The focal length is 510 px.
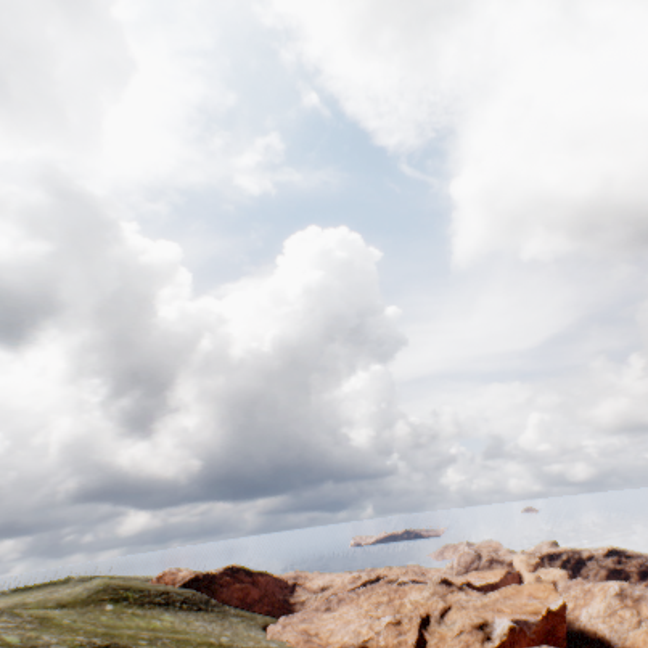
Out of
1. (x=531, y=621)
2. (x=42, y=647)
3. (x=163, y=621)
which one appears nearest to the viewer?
(x=42, y=647)

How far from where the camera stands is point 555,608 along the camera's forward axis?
60.7m

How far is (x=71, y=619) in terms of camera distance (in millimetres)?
51470

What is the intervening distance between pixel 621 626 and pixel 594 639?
4298 millimetres

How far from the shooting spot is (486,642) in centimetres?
5182

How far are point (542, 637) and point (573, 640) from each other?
1481 cm

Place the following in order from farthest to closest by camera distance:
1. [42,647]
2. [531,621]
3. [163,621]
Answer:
1. [163,621]
2. [531,621]
3. [42,647]

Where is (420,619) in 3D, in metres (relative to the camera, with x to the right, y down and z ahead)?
(12.05, 36.28, 60.93)

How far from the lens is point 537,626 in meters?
55.8

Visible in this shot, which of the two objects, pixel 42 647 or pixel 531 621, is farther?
pixel 531 621

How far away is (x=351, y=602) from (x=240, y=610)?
16739mm

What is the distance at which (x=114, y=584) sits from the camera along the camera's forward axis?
237ft

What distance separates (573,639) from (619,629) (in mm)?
6426

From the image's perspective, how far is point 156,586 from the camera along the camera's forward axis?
7814cm

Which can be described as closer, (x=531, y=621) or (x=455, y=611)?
(x=531, y=621)

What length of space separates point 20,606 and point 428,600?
49.8 meters

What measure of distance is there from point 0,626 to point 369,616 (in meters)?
41.8

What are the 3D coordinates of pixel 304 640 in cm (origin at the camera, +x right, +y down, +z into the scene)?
(-166, 3543, 5682)

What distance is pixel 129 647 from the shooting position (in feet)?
132

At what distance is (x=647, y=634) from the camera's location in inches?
2471

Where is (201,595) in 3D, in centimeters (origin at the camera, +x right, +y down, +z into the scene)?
(-1619, 3821, 7259)

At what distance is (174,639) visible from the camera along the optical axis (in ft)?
164
